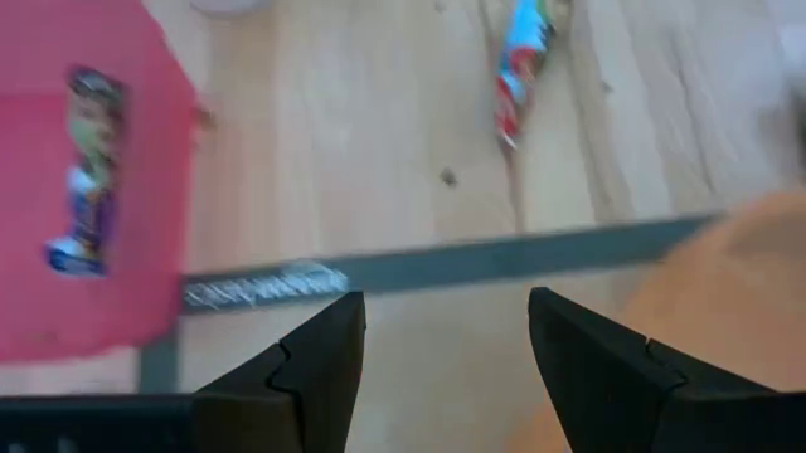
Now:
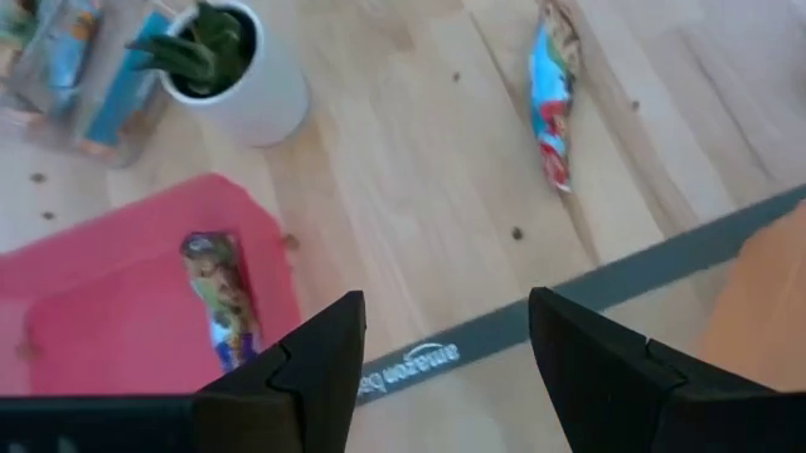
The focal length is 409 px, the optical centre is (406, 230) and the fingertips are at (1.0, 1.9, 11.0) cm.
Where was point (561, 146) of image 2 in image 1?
[518, 91]
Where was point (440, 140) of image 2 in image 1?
[400, 63]
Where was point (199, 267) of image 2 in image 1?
[84, 105]
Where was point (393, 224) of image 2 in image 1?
[321, 135]
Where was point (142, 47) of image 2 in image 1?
out of view
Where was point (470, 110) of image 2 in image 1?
[441, 42]
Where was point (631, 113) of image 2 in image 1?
[600, 93]
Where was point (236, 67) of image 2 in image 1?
out of view
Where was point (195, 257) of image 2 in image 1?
[83, 92]
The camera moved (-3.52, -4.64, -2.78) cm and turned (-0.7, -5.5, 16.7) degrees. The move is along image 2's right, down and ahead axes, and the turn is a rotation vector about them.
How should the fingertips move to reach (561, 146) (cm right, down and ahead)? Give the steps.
Same point in image 1: (518, 91)
Lens distortion: small
With the camera's turn undone = (518, 91) rotated by (0.7, 5.5, -16.7) degrees = (514, 49)
Shift in y = 49 - 146 = -97 px
Pixels from centre = 49 - 230 = -181 px
Depth = (focal length * move down - pixels from centre * move ahead) / shift = (409 * (-4.64) - (-181) * (-2.78)) / (-97) = (-1897.76 - 503.18) / (-97) = -2400.94 / (-97) = 24.8 cm
Right of the camera = (x - centre x) * depth / focal length = (561 - 406) * 24.8 / 409 = 9.4 cm
Down from the camera = (y - centre y) * depth / focal length = (146 - 230) * 24.8 / 409 = -5.1 cm
From the fingertips = (right, down, depth) - fingertips = (9.4, -5.1, 24.8) - (1.0, 1.9, 11.0) = (8.4, -7.0, 13.8) cm
Between the fingers? no
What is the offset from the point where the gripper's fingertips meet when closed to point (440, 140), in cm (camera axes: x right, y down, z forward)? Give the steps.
Same point in image 1: (400, 63)
Lens distortion: small
With the camera's turn undone = (400, 63) rotated by (0.7, 5.5, -16.7) degrees = (390, 61)
Shift in y = 61 - 140 = -79 px
Pixels from centre = 61 - 230 = -169 px
Depth = (focal length * move down - pixels from centre * move ahead) / shift = (409 * (-4.64) - (-169) * (-2.78)) / (-79) = (-1897.76 - 469.82) / (-79) = -2367.58 / (-79) = 30.0 cm
Right of the camera = (x - centre x) * depth / focal length = (440 - 406) * 30.0 / 409 = 2.5 cm
Down from the camera = (y - centre y) * depth / focal length = (140 - 230) * 30.0 / 409 = -6.6 cm
From the fingertips = (right, down, depth) - fingertips = (2.5, -6.6, 30.0) - (1.0, 1.9, 11.0) = (1.5, -8.5, 19.0) cm
Between the fingers? no
